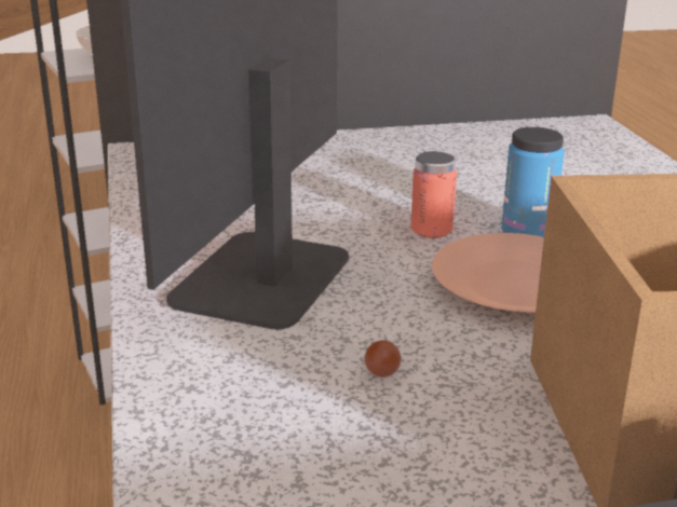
How far away from the viewer does point <541, 369> sit? Reply in plain English.
The distance from the camera to point <541, 369> is 100.1 cm.
Estimate the camera's range to the plate seen at <492, 270>. Reply in plain English.
The z-distance from the camera to the plate seen at <492, 270> is 123.4 cm.
For the log: distance between the monitor seen at <231, 146> and the plate seen at <492, 270>? Reply in plain English.
From the monitor seen at <231, 146> to the plate seen at <492, 270> it is 39.1 cm.
